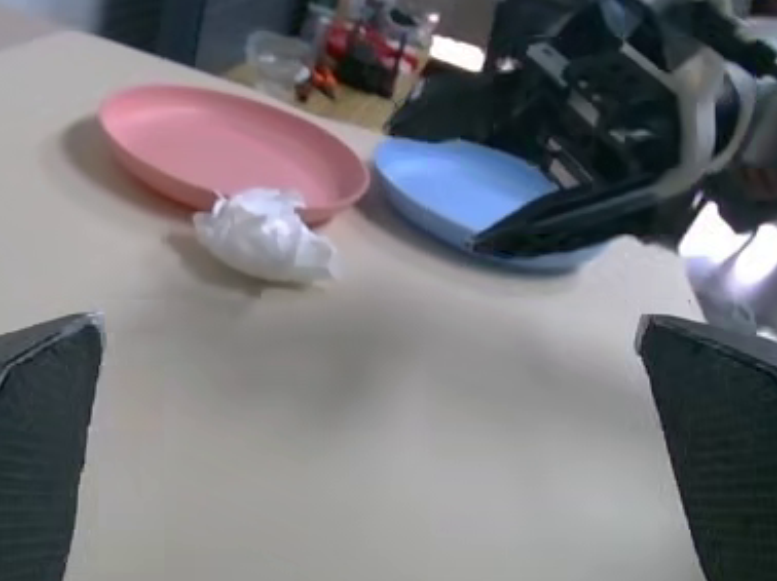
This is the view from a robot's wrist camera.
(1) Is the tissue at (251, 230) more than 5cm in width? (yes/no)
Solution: yes
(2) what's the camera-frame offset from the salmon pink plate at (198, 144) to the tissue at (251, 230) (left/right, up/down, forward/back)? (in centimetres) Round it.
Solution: right by 5cm, down by 7cm and back by 16cm
